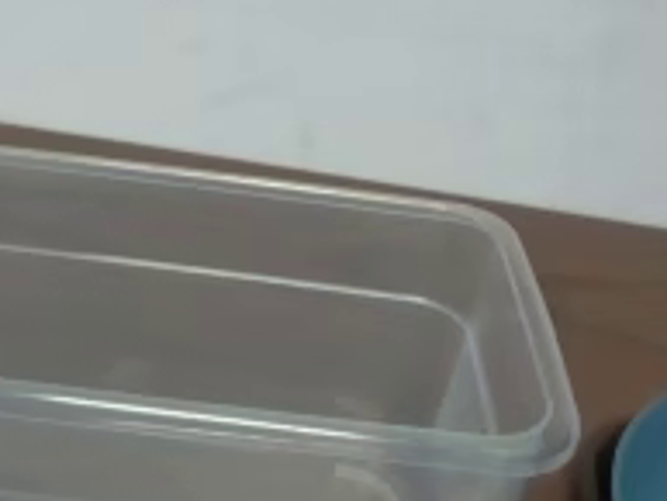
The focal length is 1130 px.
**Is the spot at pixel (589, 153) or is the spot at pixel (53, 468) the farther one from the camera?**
the spot at pixel (589, 153)

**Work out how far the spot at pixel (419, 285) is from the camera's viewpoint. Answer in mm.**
370 millimetres

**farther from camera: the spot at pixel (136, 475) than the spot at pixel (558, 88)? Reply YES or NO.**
NO

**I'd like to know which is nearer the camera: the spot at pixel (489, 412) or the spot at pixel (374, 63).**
the spot at pixel (489, 412)

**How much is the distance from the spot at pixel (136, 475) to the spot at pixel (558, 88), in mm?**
381 millimetres

